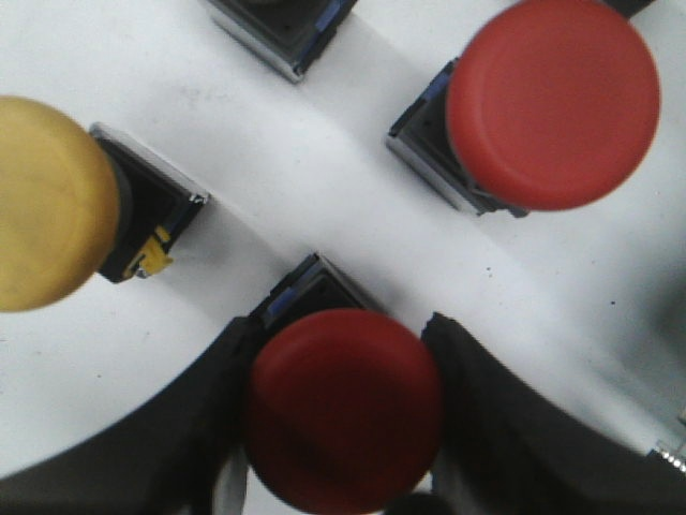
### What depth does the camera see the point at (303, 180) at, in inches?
6.6 in.

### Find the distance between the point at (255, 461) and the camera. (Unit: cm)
9.9 cm.

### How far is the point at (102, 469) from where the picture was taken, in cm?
6.4 cm.

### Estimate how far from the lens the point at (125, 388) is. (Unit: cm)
16.9 cm.

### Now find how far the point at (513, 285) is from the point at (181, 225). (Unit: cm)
10.6 cm.

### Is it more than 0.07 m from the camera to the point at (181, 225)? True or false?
True.

